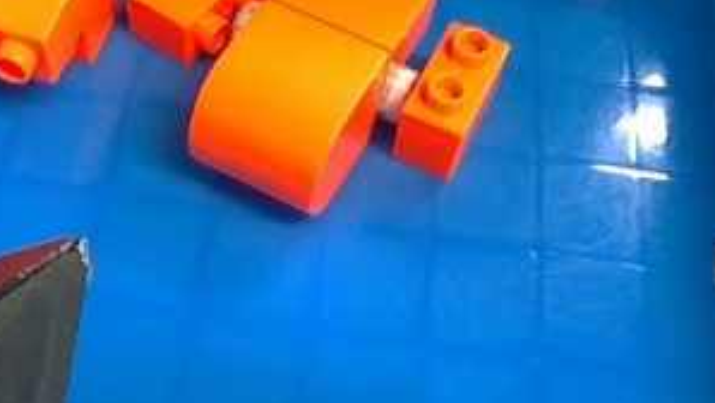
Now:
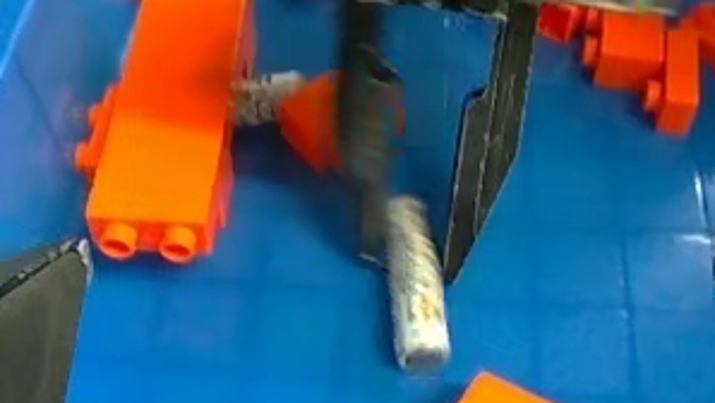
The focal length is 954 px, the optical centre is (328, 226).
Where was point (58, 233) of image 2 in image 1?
out of view
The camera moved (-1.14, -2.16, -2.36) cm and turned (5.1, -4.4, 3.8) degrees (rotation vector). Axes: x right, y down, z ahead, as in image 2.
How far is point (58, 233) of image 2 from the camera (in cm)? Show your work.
Match in image 1: out of view, so can't triangulate
Depth by eye ≈ 24.8 cm
